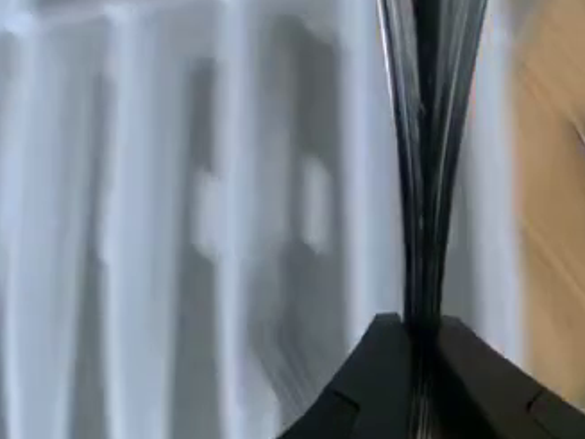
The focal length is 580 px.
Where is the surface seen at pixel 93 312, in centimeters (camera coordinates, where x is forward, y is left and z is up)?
(31.8, 10.3, -4.9)

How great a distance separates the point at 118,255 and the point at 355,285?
113mm

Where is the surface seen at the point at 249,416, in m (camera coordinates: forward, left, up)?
(0.253, 0.018, -0.086)

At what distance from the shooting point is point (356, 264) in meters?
0.266

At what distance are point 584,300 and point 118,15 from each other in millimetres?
258

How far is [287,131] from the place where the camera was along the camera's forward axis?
299mm

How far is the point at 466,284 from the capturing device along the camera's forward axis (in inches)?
9.90

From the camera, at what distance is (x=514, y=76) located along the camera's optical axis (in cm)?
26.8

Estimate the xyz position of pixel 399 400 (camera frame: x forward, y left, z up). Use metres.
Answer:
(0.070, -0.013, -0.022)

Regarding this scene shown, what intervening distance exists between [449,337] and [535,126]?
199 mm

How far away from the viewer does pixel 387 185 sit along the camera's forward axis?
275 mm

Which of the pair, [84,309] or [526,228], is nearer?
[526,228]

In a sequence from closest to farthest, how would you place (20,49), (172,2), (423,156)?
(423,156)
(172,2)
(20,49)

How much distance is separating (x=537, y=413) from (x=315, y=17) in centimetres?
25.2

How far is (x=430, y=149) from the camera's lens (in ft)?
0.287

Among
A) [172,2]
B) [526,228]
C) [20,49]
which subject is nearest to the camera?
[526,228]

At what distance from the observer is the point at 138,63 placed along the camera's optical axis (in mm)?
306

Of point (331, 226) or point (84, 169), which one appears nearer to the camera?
point (331, 226)

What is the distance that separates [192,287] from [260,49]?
121 mm

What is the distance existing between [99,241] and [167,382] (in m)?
0.093

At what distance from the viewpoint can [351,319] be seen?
25.5 centimetres

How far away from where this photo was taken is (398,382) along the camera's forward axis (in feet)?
0.245
